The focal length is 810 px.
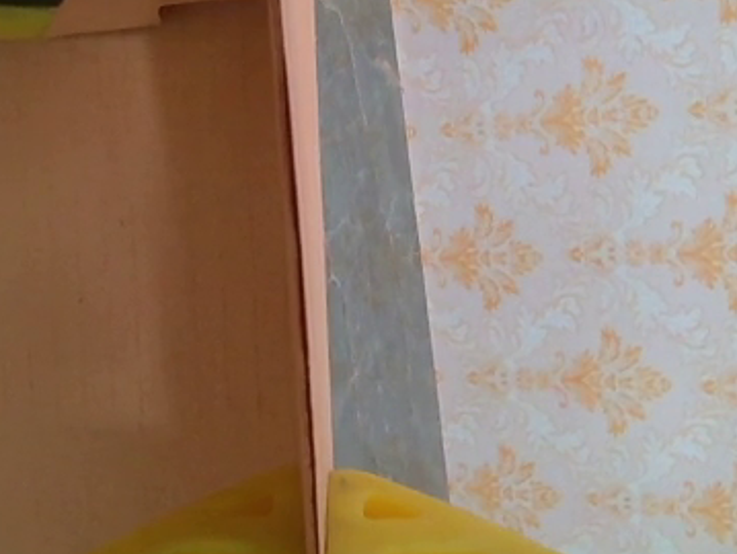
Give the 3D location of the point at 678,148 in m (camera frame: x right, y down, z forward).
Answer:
(0.151, -0.063, 0.396)

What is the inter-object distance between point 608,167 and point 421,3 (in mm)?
129

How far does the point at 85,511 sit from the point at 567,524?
405 millimetres

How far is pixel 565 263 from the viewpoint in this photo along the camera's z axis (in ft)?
1.423

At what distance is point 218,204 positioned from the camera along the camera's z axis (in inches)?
4.63

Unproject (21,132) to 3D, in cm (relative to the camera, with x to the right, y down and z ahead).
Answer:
(-5.4, -2.2, 12.0)

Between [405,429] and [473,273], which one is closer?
[405,429]

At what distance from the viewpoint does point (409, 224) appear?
43.5 cm

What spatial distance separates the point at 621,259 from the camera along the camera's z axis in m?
0.423

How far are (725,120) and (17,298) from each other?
13.92 inches

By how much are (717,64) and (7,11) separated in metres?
0.381

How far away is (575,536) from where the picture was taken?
48.4cm

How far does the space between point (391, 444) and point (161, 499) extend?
0.290 metres

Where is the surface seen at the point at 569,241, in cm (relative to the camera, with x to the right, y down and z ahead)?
(10.6, -2.0, 42.9)

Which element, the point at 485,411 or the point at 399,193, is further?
the point at 485,411

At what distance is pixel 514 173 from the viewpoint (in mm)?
427

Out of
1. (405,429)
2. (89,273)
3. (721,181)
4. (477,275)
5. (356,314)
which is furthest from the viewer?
(477,275)

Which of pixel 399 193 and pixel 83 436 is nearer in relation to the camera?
pixel 83 436

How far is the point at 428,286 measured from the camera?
1.521 ft

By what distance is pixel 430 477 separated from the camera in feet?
1.526

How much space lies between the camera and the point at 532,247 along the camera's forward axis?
43.7 centimetres

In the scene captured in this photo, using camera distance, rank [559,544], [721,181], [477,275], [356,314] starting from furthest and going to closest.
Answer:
[559,544] → [477,275] → [721,181] → [356,314]
